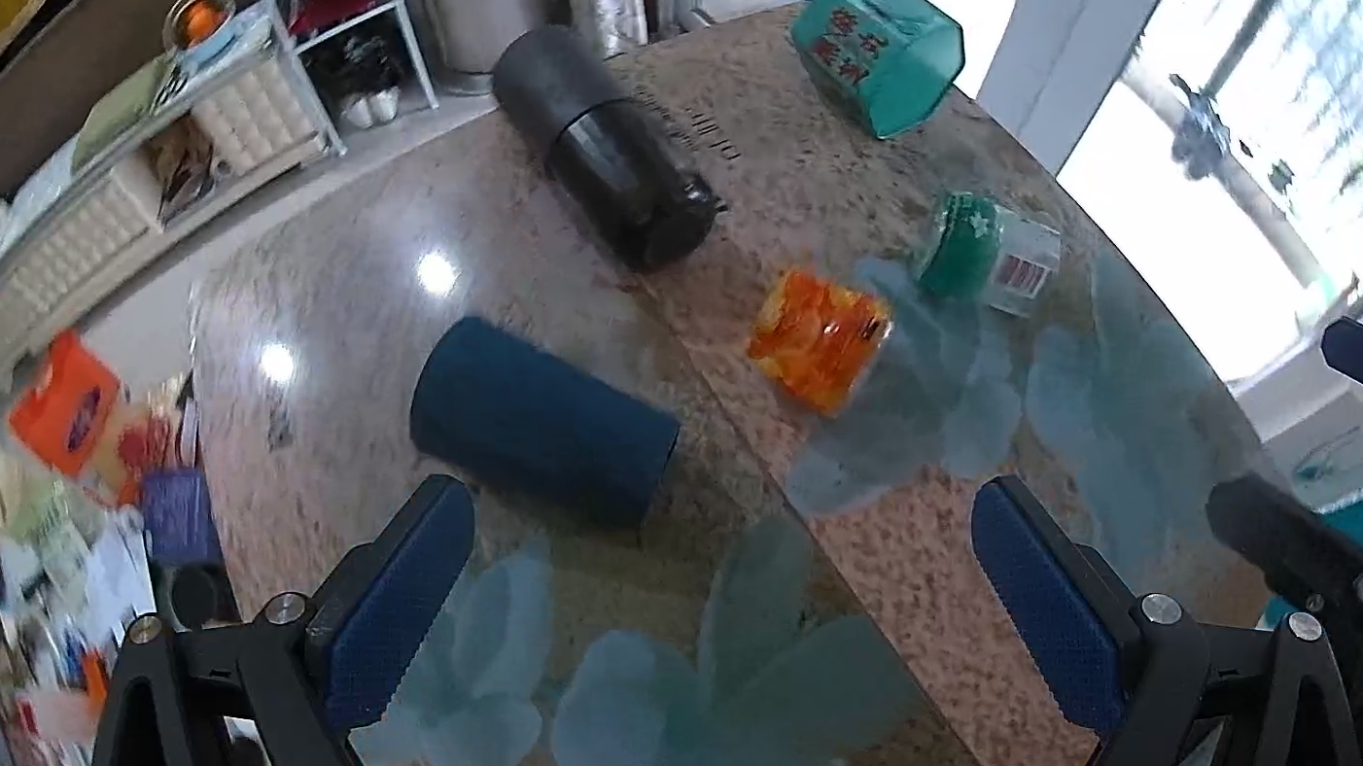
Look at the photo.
Which side of the black cup seen at (605, 151), right or left from the camera's view, is farther from the teal hexagonal cup seen at (882, 53) for a hand to reach in?
Left
Which way in the image should the teal hexagonal cup seen at (882, 53) be dragged so it ends up nearer the dark blue cup seen at (541, 433), left or right?
Left
